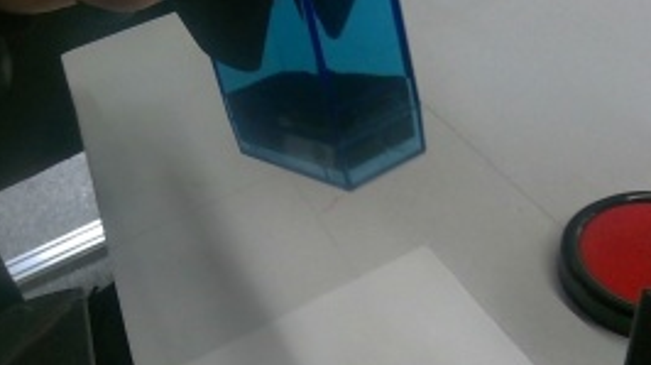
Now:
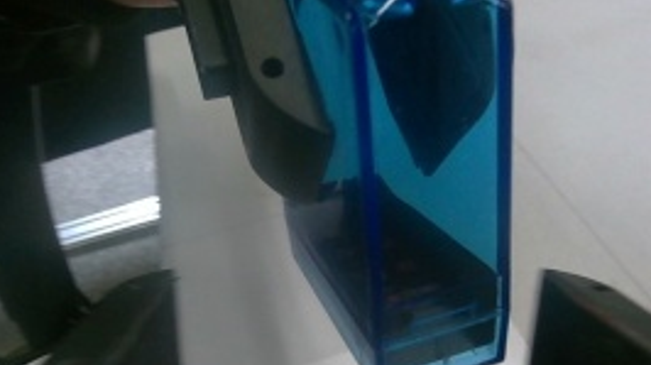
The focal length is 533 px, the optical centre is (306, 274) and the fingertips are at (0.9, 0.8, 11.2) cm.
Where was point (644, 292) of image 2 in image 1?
[546, 213]
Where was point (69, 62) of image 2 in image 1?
out of view
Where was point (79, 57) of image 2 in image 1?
out of view
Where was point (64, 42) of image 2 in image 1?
out of view
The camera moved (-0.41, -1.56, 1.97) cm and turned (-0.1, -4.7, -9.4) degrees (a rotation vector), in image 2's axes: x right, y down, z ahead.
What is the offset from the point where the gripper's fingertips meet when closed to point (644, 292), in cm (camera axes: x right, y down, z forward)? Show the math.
Match in image 1: (546, 213)
Lens distortion: small
With the camera's turn undone = (546, 213) rotated by (0.1, 4.7, 9.4) degrees = (608, 255)
Shift in y = 255 - 292 = -37 px
Pixels from centre = 255 - 274 = -19 px
Depth = (focal length * move down - pixels from centre * move ahead) / shift = (533 * (-1.56) - (-19) * 1.97) / (-37) = (-831.48 - (-37.43)) / (-37) = -794.05 / (-37) = 21.5 cm
Right of the camera ~ 13.8 cm
Down from the camera ~ 0.7 cm
Offset = (right, down, depth) - fingertips = (13.8, 0.7, 21.5) - (0.9, 0.8, 11.2) = (12.9, -0.1, 10.3) cm
Between the fingers? no
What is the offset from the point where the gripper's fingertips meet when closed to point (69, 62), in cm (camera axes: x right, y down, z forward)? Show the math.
Match in image 1: out of view, so can't triangulate
Estimated depth ~ 29.7 cm
Right of the camera = (x - centre x) * depth / focal length = (69 - 306) * 29.7 / 533 = -13.2 cm
Down from the camera = (y - centre y) * depth / focal length = (62 - 274) * 29.7 / 533 = -11.8 cm
Offset = (right, down, depth) - fingertips = (-13.2, -11.8, 29.7) - (0.9, 0.8, 11.2) = (-14.1, -12.6, 18.5) cm
Between the fingers? no
